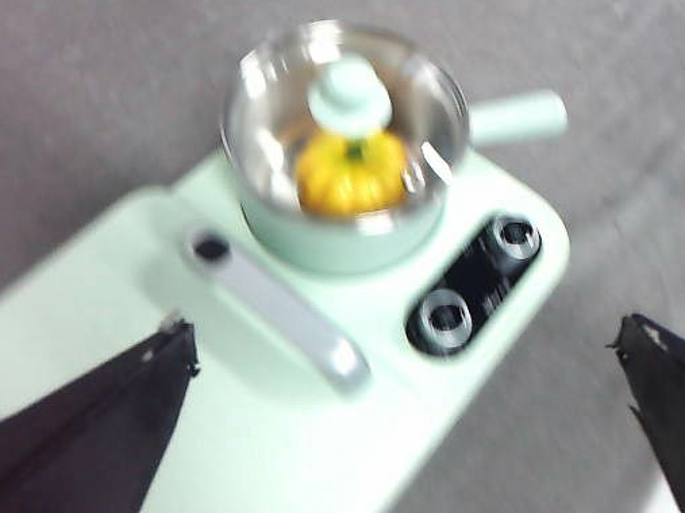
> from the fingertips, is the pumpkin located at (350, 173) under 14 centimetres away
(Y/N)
N
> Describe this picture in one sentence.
A mint-green pot with a yellow pumpkin-like object in it sits on a mint-green appliance with two black and silver knobs.
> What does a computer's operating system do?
It manages the computer's hardware and lets other programs run on it.
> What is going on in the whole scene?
A mint-green appliance with a grey handle and two knobs stands on a grey surface, and a small pot with a clear lid sits on it. A yellow, pumpkin-like object can be seen in the pot. Dark gripper fingers show at the left and right edges, and the picture is rather blurry.
